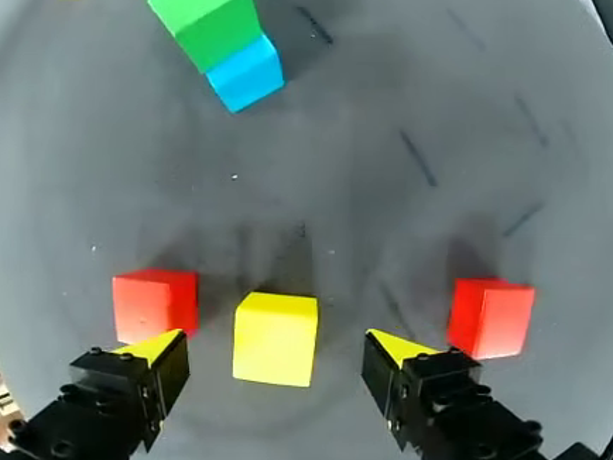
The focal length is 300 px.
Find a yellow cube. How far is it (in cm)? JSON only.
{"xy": [274, 339], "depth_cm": 10.3}
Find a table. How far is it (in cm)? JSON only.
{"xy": [445, 110], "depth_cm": 12.6}
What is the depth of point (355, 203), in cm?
13.1
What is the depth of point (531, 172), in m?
0.121
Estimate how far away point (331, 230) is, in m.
0.132
